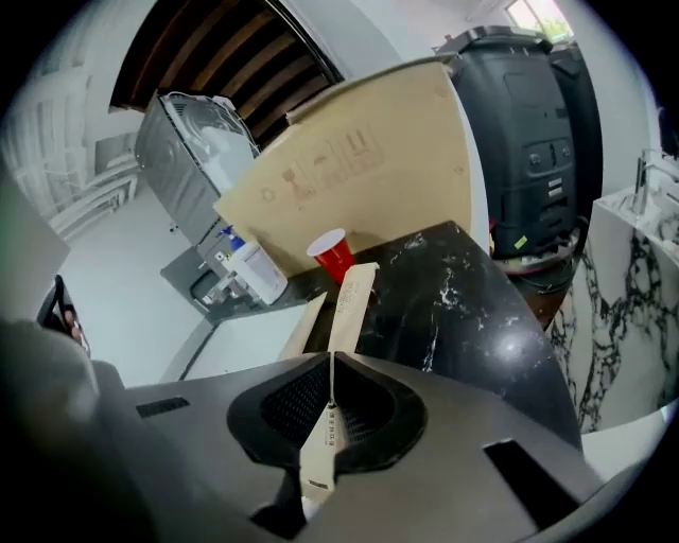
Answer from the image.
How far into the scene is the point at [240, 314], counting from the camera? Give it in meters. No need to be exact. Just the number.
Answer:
0.43
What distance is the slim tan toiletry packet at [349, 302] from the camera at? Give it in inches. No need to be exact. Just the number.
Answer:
5
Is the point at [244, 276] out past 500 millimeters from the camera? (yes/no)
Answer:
no
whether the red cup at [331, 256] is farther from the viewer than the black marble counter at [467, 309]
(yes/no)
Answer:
yes
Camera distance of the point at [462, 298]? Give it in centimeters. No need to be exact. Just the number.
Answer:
15
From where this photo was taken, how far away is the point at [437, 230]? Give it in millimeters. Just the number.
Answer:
256
